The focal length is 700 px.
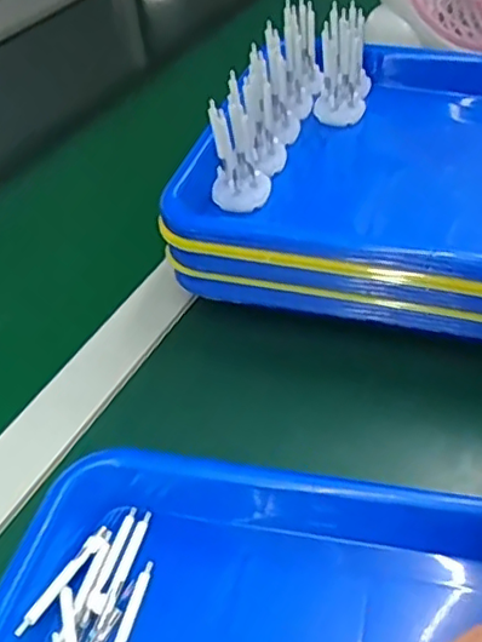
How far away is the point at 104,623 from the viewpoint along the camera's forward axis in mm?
311

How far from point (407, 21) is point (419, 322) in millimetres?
340

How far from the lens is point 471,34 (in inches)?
22.96

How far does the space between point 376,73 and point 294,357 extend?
23.3cm

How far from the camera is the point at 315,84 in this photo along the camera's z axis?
0.507 m

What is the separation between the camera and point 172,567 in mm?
331

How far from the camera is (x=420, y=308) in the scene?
0.386 metres

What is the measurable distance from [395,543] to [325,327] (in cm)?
14.4

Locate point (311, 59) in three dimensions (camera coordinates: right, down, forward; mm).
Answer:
(53, -191, 506)

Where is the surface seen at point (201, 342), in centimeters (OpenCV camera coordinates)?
(-2.3, 1.3, 44.7)

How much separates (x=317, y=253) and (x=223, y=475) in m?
0.131

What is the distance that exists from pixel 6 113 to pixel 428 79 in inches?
64.29

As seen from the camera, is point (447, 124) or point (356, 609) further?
point (447, 124)

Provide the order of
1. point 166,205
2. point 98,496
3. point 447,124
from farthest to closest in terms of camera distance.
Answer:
point 447,124, point 166,205, point 98,496

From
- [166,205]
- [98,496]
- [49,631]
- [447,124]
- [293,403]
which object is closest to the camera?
[49,631]

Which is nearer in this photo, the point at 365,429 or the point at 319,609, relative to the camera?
the point at 319,609

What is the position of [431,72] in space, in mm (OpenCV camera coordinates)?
(143, -186, 507)

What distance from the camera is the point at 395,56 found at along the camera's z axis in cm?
50.6

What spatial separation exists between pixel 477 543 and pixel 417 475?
0.165 meters

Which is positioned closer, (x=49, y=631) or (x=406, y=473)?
(x=49, y=631)

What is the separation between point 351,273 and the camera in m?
0.387

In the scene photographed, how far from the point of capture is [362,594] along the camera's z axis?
0.323m

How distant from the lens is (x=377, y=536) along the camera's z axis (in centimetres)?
32.7
